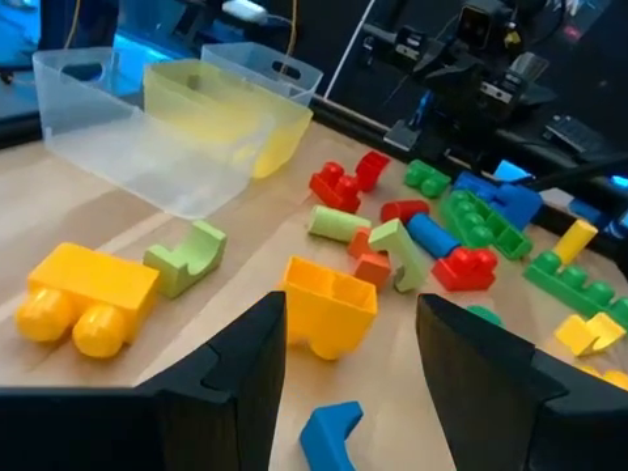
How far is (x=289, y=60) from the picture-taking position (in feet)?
2.417

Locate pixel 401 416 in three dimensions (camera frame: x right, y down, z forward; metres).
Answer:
(0.058, 0.121, 0.283)

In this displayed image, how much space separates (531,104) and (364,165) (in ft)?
2.740

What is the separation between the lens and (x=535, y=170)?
3.134 feet

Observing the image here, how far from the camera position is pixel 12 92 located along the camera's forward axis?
2152mm

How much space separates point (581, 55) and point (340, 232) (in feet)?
9.064

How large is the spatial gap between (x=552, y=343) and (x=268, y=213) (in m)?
0.310

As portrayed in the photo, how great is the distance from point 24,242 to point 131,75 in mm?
268

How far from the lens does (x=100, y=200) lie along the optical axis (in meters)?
0.359

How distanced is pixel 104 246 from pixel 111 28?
3012mm

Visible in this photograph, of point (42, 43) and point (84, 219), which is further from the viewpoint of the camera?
point (42, 43)

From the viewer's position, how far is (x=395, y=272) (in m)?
0.424

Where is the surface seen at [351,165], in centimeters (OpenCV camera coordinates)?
(5.4, -10.2, 62.1)

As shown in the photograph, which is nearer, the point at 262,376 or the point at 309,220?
the point at 262,376

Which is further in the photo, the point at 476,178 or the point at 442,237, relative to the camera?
the point at 476,178

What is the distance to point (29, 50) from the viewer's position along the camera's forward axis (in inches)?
104.74

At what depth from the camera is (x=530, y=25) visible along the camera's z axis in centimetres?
58.4

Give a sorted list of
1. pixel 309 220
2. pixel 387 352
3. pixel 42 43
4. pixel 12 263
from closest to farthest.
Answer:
pixel 12 263 → pixel 387 352 → pixel 309 220 → pixel 42 43

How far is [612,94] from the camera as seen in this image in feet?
8.315

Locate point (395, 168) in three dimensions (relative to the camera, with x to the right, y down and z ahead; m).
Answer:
(0.130, -0.108, 0.683)

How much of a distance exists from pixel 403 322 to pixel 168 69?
0.413 metres

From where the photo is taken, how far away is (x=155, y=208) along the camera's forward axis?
377 millimetres

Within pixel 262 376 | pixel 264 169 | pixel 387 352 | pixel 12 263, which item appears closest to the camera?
pixel 262 376
